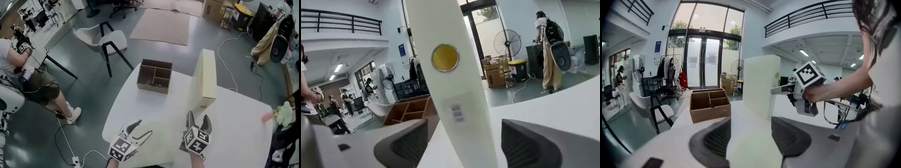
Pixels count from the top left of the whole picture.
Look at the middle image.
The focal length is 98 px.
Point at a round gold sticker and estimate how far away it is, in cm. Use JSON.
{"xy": [446, 58], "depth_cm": 9.9}
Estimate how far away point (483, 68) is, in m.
3.26
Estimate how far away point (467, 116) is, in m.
0.11
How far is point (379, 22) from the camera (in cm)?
333.9
